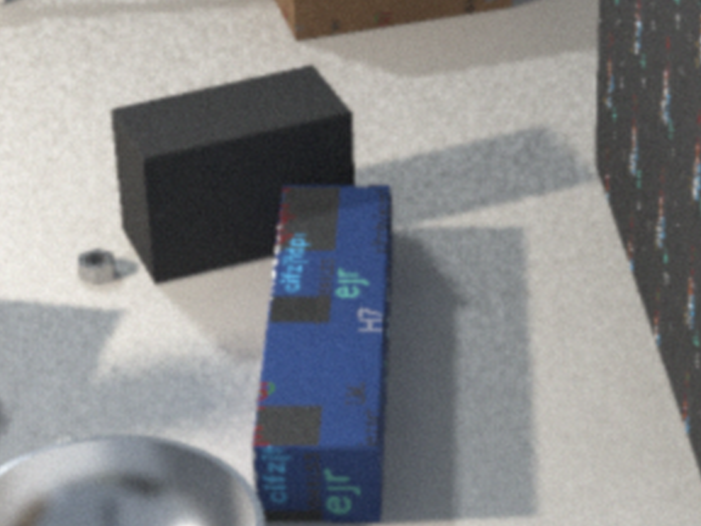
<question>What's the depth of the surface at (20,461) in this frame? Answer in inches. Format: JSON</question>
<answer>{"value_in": 34.8}</answer>
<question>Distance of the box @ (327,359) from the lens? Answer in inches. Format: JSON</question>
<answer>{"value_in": 37.0}</answer>
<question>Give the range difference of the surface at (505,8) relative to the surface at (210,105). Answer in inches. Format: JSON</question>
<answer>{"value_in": 8.5}</answer>
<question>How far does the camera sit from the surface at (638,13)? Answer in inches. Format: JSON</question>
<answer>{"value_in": 38.8}</answer>
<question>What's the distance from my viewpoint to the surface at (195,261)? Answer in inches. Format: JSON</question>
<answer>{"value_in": 41.7}</answer>
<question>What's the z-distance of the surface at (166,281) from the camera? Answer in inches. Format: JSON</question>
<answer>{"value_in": 41.7}</answer>
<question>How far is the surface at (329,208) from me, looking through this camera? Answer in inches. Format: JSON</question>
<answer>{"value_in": 40.8}</answer>
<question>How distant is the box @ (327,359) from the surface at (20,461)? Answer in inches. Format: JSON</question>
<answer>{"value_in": 5.3}</answer>
